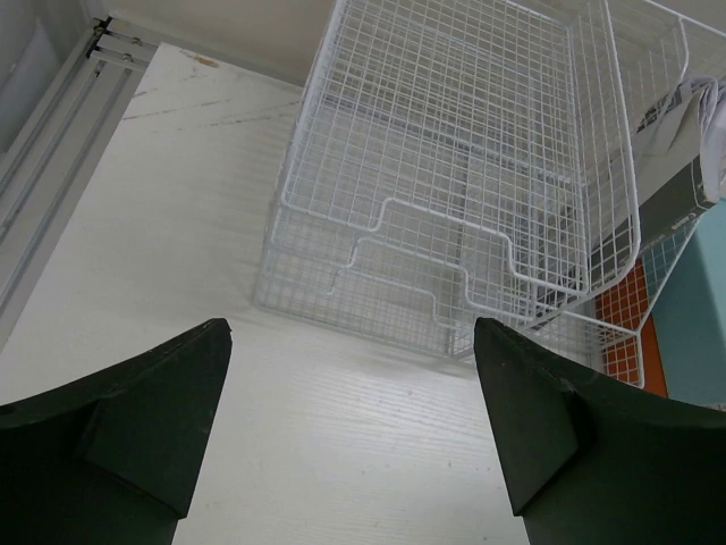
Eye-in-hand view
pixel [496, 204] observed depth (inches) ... 23.1
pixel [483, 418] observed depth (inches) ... 18.5
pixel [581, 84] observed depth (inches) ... 16.1
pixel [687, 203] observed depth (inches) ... 12.6
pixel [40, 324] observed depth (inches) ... 15.3
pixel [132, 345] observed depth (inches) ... 15.9
